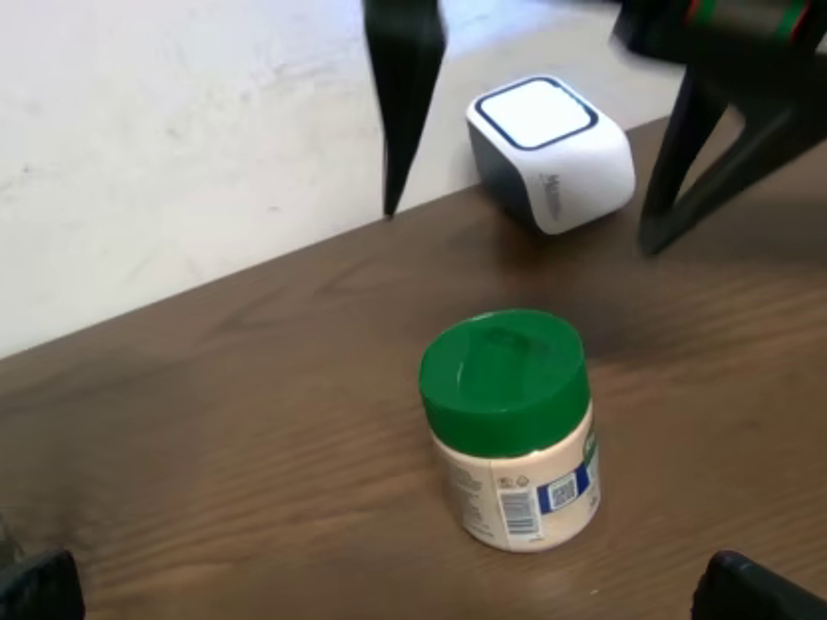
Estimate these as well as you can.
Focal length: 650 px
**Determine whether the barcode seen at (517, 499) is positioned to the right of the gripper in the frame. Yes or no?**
Yes.

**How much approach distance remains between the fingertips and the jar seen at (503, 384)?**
I'd say 144 millimeters.

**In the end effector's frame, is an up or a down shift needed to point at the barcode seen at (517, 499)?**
Shift down.

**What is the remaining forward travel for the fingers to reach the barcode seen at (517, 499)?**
Approximately 135 millimeters.

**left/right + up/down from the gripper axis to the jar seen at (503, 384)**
Go 46 millimeters right and 44 millimeters down.

